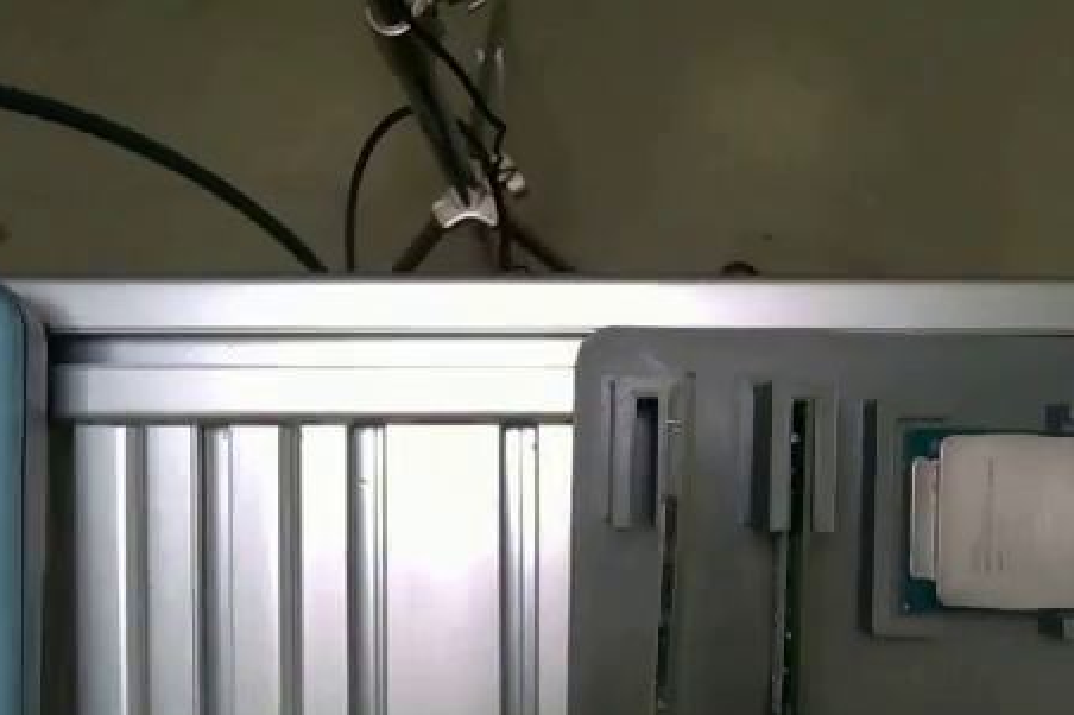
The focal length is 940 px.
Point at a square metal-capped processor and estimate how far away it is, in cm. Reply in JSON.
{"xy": [1006, 504], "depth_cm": 22.1}
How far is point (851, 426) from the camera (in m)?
0.23
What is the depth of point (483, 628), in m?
0.25
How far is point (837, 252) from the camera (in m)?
1.10
